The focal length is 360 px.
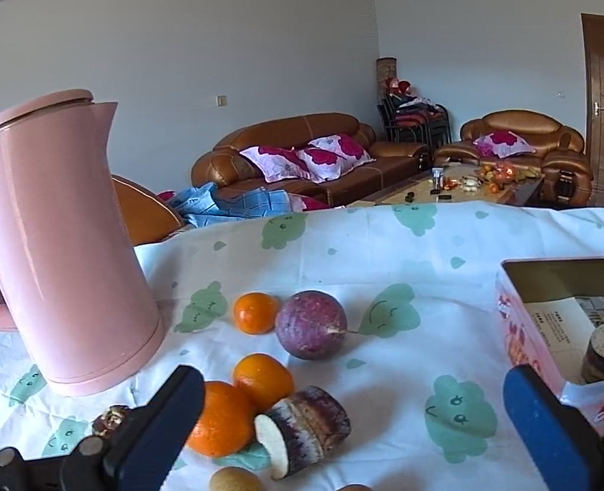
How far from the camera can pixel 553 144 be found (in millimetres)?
2843

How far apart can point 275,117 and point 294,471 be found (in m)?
3.304

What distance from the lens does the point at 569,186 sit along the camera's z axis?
2.461m

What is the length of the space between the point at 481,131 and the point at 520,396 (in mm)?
4016

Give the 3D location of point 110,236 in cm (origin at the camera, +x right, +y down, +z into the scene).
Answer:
(-15.8, -0.9, 26.5)

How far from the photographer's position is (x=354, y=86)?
392.8cm

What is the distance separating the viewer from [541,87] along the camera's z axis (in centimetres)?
311.3

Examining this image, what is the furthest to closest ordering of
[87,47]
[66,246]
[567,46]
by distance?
[567,46] > [87,47] > [66,246]

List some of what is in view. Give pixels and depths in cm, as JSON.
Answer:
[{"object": "kettle", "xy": [52, 245], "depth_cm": 22.3}]

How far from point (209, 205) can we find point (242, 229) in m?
1.000

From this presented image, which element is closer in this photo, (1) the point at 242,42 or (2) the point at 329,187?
(2) the point at 329,187

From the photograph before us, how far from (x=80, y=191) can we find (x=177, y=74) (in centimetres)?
263.3

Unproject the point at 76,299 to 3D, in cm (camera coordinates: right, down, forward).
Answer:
(-17.7, 3.8, 23.9)

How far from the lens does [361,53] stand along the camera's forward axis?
395.5 cm

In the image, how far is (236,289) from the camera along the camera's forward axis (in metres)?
0.340

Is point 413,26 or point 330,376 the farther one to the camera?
point 413,26

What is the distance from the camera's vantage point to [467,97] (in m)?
3.726

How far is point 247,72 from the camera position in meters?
2.871
